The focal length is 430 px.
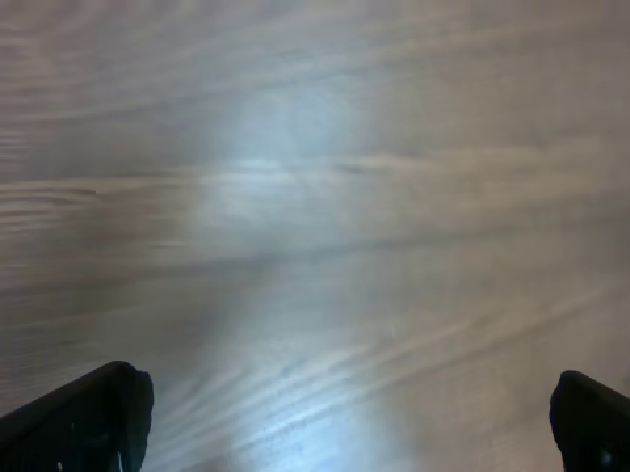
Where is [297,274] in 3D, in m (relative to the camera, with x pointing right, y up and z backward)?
(-0.014, -0.032, -0.354)

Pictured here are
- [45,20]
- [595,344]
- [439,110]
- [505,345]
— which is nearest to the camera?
[45,20]

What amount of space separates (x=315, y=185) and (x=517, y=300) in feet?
0.769

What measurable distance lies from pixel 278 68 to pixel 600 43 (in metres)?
0.326

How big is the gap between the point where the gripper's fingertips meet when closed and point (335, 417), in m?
0.307

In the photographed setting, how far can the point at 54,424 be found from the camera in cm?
7.2

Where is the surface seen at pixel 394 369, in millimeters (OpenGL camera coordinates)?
(73, -121, -383)

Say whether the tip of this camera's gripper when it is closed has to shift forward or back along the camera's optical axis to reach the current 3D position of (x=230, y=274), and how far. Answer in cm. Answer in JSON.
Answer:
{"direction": "forward", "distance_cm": 24.6}

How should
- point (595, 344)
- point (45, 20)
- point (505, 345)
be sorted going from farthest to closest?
point (595, 344), point (505, 345), point (45, 20)

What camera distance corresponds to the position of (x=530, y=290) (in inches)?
16.18

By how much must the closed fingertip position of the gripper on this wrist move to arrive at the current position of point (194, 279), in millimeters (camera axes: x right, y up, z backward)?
(-98, 0, -241)

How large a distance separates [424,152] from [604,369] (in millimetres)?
324

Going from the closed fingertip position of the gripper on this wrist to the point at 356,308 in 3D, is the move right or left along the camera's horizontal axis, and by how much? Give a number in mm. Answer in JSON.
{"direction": "right", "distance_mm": 29}

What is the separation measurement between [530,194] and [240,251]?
28.0cm

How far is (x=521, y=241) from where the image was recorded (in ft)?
1.321

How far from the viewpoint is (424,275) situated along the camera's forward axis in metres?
0.382

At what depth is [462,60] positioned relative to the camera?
36.9 centimetres

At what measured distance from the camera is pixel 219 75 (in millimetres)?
325

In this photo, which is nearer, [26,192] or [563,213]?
[26,192]

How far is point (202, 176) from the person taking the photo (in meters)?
0.329

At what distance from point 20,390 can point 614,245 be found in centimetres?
55.2

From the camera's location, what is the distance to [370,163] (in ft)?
1.177

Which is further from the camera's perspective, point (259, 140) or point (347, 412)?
point (347, 412)

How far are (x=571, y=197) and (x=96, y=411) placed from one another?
1.482 ft

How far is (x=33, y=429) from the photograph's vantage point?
6.8cm

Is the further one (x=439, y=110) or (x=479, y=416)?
(x=479, y=416)

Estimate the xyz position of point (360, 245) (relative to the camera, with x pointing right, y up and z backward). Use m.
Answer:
(0.039, -0.008, -0.364)
